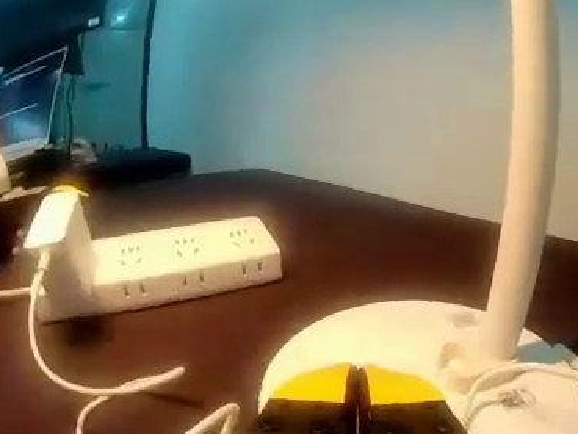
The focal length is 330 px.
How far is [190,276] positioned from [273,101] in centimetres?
65.5

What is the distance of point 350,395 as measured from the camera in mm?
81

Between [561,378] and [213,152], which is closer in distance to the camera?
[561,378]

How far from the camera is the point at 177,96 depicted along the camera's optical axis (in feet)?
5.017

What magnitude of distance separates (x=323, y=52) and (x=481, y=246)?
19.66 inches

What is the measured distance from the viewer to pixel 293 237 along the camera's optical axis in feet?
1.142

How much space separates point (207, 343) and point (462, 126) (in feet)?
1.335

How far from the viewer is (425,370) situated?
0.124 metres

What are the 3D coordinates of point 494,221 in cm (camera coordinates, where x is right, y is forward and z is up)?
(26.8, 37.5, -0.7)

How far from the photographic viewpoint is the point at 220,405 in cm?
13.0

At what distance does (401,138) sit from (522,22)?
0.427 metres

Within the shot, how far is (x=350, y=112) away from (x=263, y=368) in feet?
1.683

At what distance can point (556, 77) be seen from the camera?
0.076m

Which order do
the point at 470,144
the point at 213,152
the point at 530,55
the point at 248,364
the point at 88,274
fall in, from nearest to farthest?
the point at 530,55 → the point at 248,364 → the point at 88,274 → the point at 470,144 → the point at 213,152

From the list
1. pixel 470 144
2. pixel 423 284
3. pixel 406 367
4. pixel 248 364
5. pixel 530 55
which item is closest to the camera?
pixel 530 55

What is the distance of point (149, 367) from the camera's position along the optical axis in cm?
15.3

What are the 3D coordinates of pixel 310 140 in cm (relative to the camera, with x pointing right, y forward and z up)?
(4.3, 68.4, 16.1)

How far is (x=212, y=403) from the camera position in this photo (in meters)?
0.131

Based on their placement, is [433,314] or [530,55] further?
[433,314]

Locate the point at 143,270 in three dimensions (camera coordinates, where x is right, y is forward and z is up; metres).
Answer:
(-0.102, 0.211, -0.036)

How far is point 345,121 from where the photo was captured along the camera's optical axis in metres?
0.588

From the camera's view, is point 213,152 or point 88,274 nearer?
point 88,274

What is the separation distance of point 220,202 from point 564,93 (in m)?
0.501
